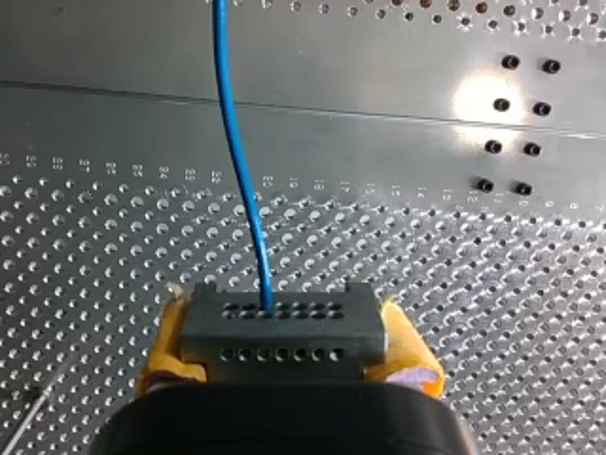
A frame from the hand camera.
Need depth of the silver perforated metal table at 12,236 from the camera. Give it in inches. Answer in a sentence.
The picture puts the silver perforated metal table at 12,236 at a depth of 17.3 inches.
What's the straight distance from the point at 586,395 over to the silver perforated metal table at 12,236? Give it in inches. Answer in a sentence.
In the real scene, the point at 586,395 and the silver perforated metal table at 12,236 are separated by 19.7 inches, point to point.
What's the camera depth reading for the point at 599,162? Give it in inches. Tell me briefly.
The point at 599,162 is at a depth of 17.7 inches.
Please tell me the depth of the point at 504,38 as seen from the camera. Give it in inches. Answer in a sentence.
In camera coordinates, the point at 504,38 has a depth of 16.5 inches.
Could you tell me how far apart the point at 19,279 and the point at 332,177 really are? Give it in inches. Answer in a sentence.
As the crow flies, the point at 19,279 to the point at 332,177 is 10.4 inches.
